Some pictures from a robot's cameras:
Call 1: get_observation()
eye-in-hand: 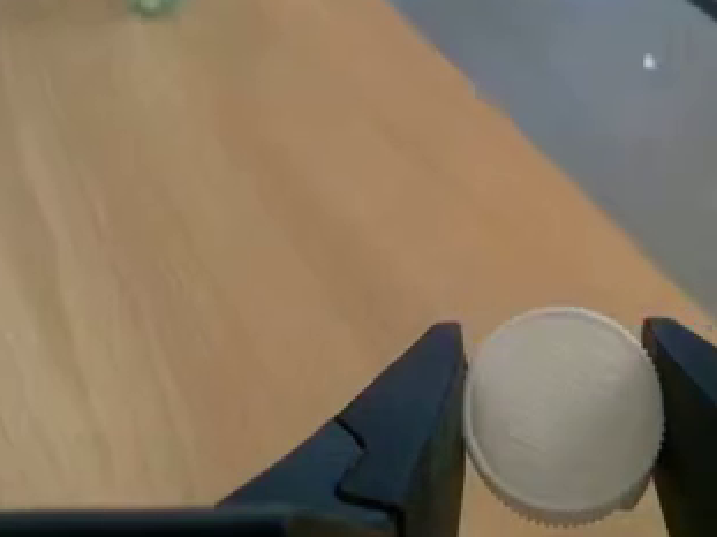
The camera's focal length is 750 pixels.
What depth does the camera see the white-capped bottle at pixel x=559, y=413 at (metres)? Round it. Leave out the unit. 0.09
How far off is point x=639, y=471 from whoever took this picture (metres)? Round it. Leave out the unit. 0.08
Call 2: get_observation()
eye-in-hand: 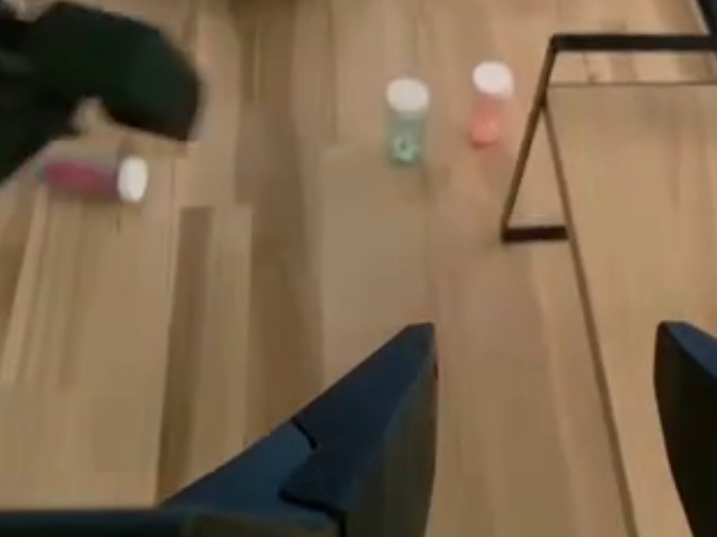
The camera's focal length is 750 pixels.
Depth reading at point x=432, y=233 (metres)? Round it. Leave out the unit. 0.49
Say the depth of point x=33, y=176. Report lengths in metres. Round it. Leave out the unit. 0.51
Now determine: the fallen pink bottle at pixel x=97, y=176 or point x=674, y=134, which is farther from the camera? fallen pink bottle at pixel x=97, y=176
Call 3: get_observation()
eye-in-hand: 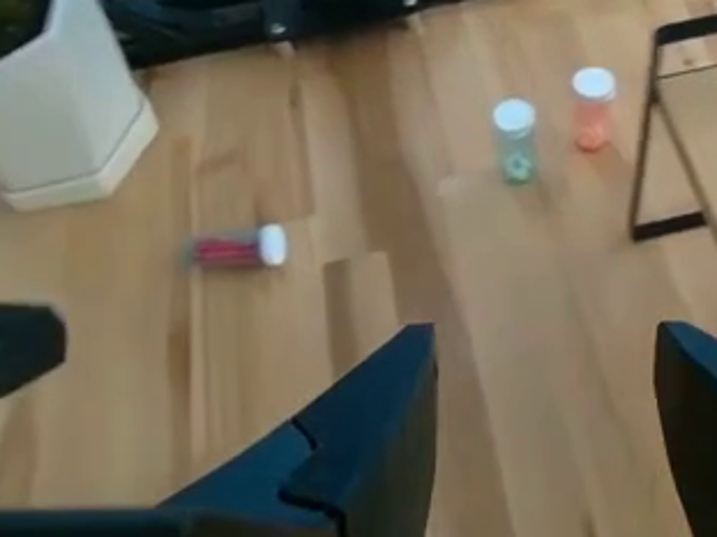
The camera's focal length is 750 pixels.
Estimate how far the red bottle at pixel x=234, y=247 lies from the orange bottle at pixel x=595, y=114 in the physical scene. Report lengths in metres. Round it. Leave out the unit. 0.26
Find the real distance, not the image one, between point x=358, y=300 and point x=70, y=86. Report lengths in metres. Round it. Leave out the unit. 0.23
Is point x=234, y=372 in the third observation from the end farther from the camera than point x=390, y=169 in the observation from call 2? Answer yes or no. No.
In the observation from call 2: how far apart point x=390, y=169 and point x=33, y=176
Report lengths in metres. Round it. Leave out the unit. 0.23
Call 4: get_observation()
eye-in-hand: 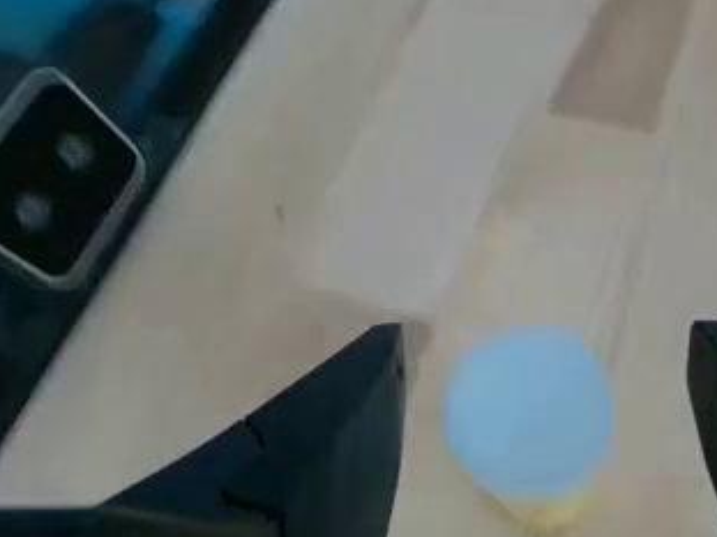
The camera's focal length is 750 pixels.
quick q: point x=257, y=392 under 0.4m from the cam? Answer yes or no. Yes.
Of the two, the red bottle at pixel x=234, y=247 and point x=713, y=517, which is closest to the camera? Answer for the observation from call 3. point x=713, y=517
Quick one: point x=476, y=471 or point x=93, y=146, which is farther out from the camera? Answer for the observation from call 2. point x=93, y=146
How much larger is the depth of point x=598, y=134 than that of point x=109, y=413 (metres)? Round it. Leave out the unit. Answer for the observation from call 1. 1.30
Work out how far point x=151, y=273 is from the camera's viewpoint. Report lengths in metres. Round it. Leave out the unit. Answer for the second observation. 0.48
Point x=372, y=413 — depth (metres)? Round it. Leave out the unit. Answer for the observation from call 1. 0.08
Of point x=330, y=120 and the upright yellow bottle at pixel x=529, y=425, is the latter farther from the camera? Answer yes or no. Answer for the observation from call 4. No.
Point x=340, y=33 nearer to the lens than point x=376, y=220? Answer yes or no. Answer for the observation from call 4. No.
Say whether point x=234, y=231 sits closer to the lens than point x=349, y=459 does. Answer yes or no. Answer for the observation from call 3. No.
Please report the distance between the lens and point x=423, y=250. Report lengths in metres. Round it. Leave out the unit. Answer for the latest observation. 0.20
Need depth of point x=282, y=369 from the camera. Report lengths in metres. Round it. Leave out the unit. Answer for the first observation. 0.20
